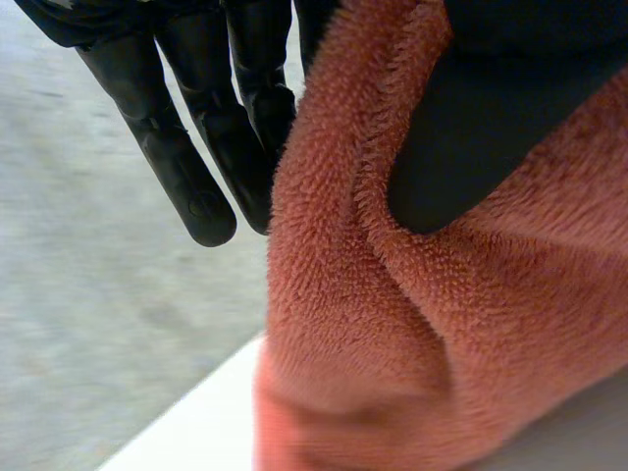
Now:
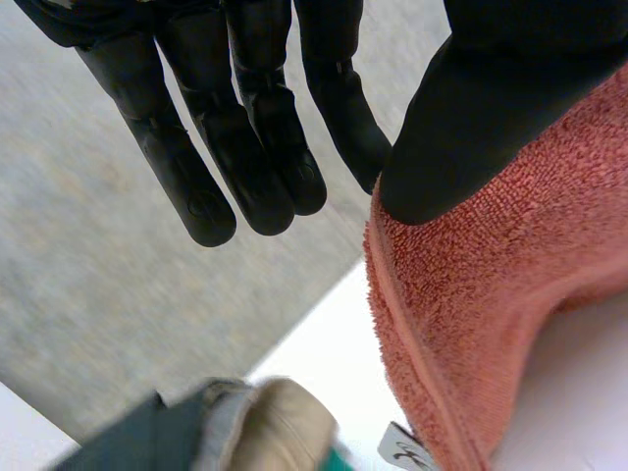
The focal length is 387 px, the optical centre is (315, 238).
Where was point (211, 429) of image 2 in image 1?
out of view
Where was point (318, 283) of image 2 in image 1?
[94, 441]
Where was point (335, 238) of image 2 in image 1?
[138, 366]
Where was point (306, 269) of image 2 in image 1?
[75, 416]
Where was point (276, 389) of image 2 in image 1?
out of view
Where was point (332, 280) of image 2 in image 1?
[121, 435]
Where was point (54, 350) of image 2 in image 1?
out of view
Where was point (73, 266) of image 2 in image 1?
out of view
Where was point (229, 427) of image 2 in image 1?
out of view
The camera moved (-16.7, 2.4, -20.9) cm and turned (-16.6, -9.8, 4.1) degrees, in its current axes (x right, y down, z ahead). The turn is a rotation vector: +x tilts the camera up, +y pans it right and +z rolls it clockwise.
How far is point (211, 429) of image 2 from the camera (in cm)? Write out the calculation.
Same point in image 1: out of view, so can't triangulate
Depth: about 31.1 cm
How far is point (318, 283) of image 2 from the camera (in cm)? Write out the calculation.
Same point in image 1: (94, 441)
Lens distortion: small
Without the rotation = (94, 441) rotated by (16.6, 9.8, -4.1) degrees = (200, 315)
Parallax in x = 200 - 318 = -118 px
Pixels from centre = 200 - 315 = -115 px
Depth = (focal length * move right - pixels from centre * move ahead) / parallax = (387 * (-16.7) - (-115) * (-20.9)) / (-118) = (-6462.9 - 2403.5) / (-118) = -8866.4 / (-118) = 75.1 cm
